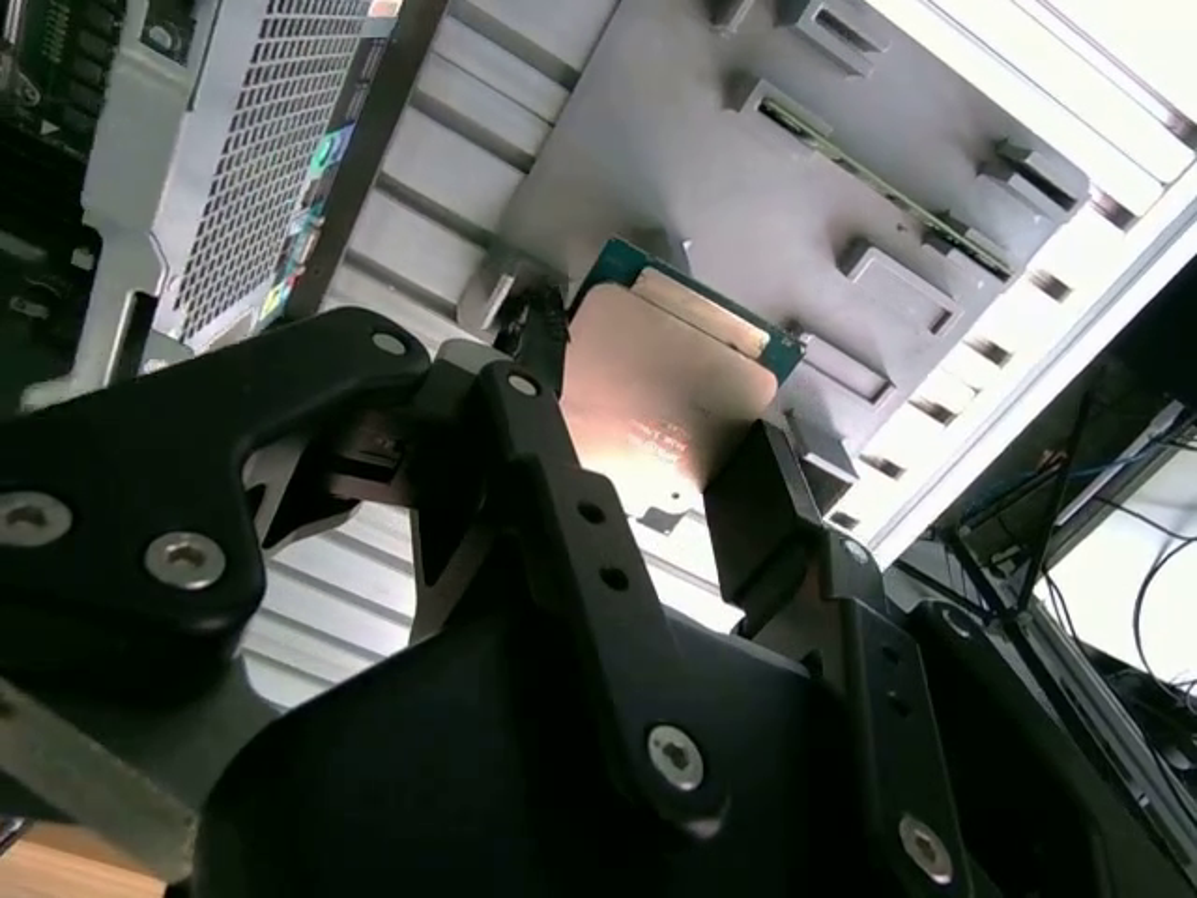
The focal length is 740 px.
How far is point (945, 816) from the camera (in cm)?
7.5
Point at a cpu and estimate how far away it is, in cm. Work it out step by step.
Pixel: (677, 386)
Endpoints: (567, 339), (737, 440)
Apparent span = √((737 − 567)² + (440 − 339)²) = 198 px
True span ≈ 4.2 cm
Distance from the camera = focal length × true span ÷ apparent span = 740 × 4.2 ÷ 198 = 15.7 cm
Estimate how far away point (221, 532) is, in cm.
6.9
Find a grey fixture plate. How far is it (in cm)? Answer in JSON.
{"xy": [674, 111], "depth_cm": 31.2}
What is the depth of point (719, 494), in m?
0.16
